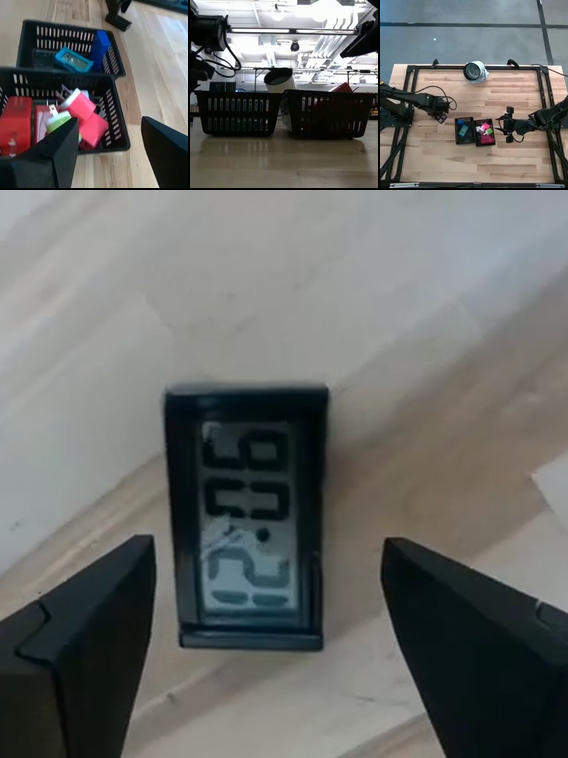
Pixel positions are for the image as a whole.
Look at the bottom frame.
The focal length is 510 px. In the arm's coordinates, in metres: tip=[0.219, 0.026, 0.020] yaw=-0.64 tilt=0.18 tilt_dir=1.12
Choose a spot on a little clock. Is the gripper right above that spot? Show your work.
Little clock: at (247, 512)
Going straight down, the gripper lands at: (264, 544)
Gap right in the image ≈ -0.005 m
Gap up in the image ≈ 0.008 m
Image right, in the arm's axes = (cos(yaw), sin(yaw)) = (cos(-0.64), sin(-0.64)) = (0.802, -0.597)
Image up, in the arm's axes = (-sin(yaw), cos(yaw)) = (0.597, 0.802)
Move = gap right × image right + gap up × image up = -0.005 × (0.802, -0.597) + 0.008 × (0.597, 0.802) = (0.001, 0.009) m
Target = tip + move = (0.219, 0.026) + (0.001, 0.009) = (0.220, 0.035) m
Length of the move = √(0.001² + 0.009²) = 0.009 m
Lined up (within 0.02 m)? 0.009 < 0.02, so yes
